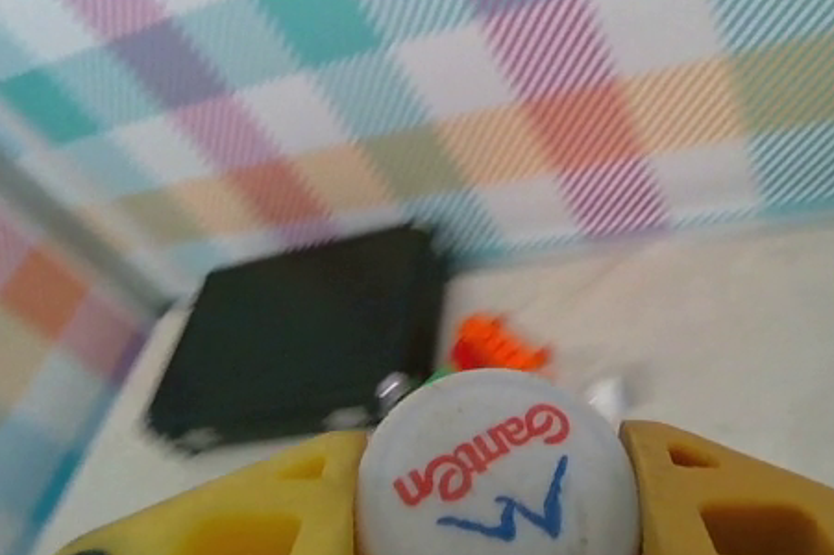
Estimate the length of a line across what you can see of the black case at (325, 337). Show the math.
True size ≈ 29.5 cm
Endpoints: (163, 376), (438, 311)
Apparent size = √((438 − 163)² + (376 − 311)²) = 283 px
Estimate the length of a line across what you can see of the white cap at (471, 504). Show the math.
True size ≈ 2.8 cm
Endpoints: (357, 504), (637, 504)
Apparent size = 637 − 357 = 280 px
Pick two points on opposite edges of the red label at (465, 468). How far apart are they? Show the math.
True size ≈ 2.0 cm
Endpoints: (403, 503), (563, 414)
Apparent size = √((563 − 403)² + (503 − 414)²) = 183 px
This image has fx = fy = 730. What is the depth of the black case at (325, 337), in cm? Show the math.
Depth = focal length × true size / apparent size = 730 × 29.5 / 283 = 76.1 cm
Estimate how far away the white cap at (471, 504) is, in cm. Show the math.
Depth = focal length × true size / apparent size = 730 × 2.8 / 280 = 7.3 cm
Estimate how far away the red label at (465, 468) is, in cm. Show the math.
Depth = focal length × true size / apparent size = 730 × 2.0 / 183 = 8.0 cm
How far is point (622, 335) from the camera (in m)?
0.628
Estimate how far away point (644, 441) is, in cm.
8.3
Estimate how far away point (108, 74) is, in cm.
69.9
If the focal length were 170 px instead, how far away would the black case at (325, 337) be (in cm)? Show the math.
Depth = focal length × true size / apparent size = 170 × 29.5 / 283 = 17.7 cm
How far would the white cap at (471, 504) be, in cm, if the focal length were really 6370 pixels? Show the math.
Depth = focal length × true size / apparent size = 6370 × 2.8 / 280 = 63.7 cm
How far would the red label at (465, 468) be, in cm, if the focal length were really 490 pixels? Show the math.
Depth = focal length × true size / apparent size = 490 × 2.0 / 183 = 5.4 cm
